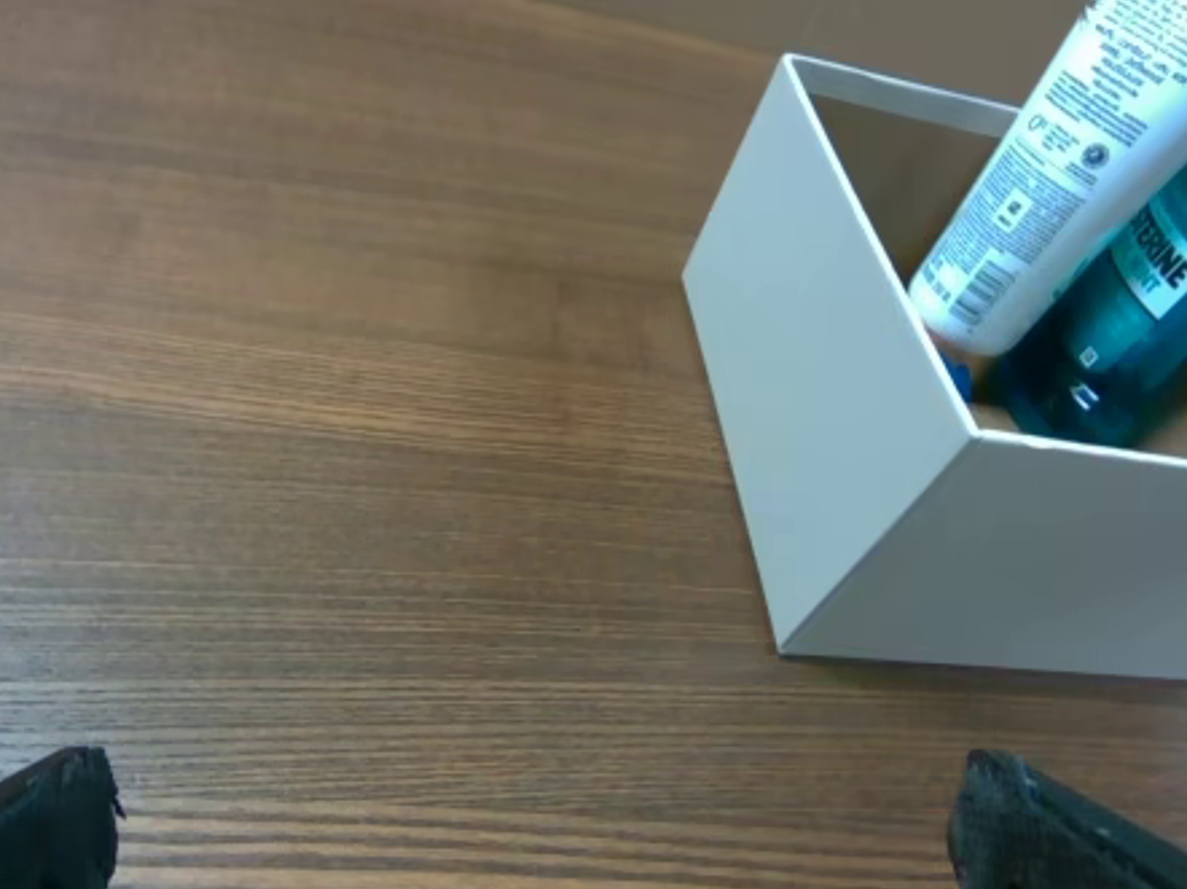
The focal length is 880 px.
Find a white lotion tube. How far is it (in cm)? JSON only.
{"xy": [1166, 60], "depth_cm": 27.1}
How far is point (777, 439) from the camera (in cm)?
28.0
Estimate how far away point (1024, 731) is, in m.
0.274
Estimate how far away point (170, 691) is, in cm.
21.9
